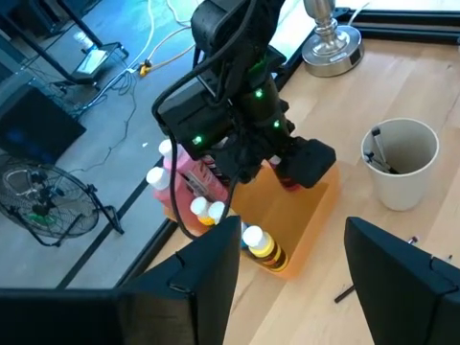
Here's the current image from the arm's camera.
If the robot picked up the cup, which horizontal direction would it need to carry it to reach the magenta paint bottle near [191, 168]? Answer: left
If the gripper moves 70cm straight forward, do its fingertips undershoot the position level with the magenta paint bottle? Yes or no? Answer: no
